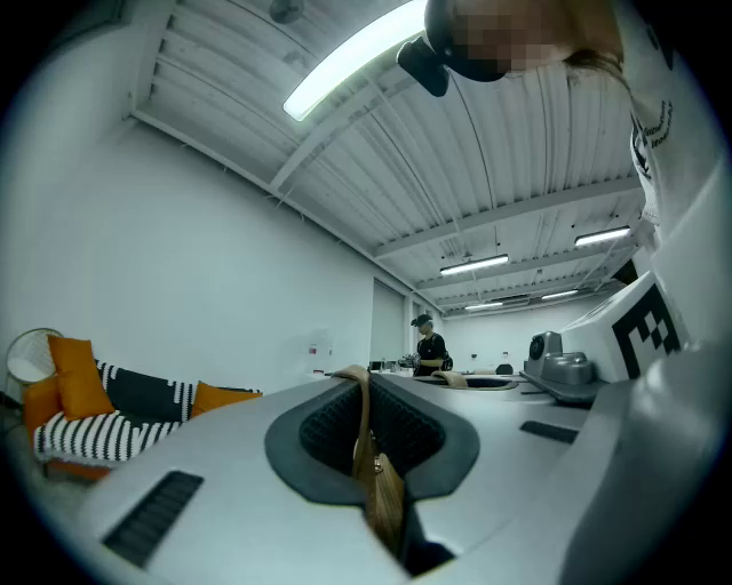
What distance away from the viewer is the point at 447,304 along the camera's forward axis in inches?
185.35

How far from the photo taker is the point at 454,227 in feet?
7.17

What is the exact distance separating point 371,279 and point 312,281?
1.29 metres

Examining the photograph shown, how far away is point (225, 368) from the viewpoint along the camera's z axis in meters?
1.21

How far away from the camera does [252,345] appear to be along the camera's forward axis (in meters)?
1.45

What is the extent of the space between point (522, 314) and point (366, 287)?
182.46 inches

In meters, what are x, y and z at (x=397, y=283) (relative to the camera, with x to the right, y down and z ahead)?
(0.745, -0.152, 3.977)

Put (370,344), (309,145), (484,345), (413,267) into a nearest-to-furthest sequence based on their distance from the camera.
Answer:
(309,145) < (370,344) < (413,267) < (484,345)

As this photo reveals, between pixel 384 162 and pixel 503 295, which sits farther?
pixel 503 295

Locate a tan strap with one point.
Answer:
(368,457)

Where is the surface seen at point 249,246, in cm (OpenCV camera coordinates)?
(-123.7, -47.3, 160.3)

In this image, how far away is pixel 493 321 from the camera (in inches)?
170.91

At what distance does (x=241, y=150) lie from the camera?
1330 millimetres

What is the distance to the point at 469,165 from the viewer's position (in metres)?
1.45

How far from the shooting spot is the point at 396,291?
4181 mm

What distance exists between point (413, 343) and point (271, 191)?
413.4cm

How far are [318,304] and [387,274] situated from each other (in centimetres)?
193.4

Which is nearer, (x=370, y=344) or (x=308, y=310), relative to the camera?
(x=308, y=310)
